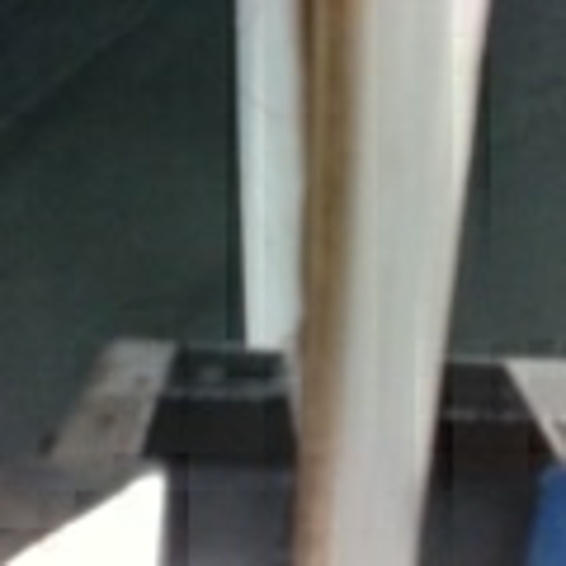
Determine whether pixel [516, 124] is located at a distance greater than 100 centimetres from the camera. No
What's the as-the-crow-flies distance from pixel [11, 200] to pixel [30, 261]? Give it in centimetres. 4.8
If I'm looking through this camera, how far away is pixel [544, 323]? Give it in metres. 0.550
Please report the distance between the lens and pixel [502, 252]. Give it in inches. 20.3
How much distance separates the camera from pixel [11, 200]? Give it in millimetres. 489
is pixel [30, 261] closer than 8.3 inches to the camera No
